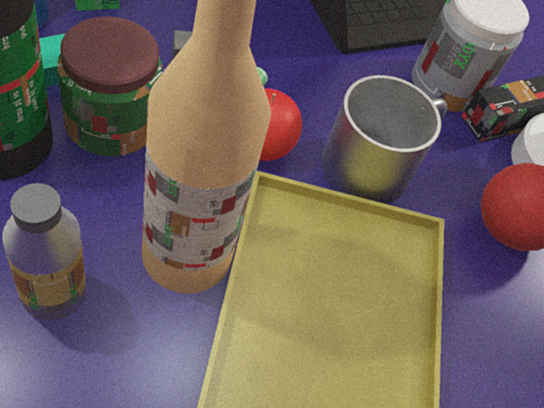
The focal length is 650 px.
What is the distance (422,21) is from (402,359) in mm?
424

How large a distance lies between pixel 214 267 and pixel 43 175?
18.3 cm

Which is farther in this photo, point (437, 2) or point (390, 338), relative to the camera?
point (437, 2)

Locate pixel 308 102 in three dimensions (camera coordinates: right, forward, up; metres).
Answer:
(0.039, 0.683, 0.106)

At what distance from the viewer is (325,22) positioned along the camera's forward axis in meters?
0.747

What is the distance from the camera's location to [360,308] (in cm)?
55.5

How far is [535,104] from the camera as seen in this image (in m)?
0.680

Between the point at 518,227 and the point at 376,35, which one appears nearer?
the point at 518,227

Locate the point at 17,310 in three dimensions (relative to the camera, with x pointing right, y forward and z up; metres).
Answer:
(-0.195, 0.502, -0.082)

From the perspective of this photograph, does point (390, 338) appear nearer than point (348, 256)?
Yes

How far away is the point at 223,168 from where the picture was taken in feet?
1.312

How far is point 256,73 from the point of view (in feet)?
1.249

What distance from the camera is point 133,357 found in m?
0.499

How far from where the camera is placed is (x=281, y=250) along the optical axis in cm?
57.3

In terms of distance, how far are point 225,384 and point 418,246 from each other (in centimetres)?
22.3

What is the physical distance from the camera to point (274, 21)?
0.744m

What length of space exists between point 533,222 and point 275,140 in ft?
0.775
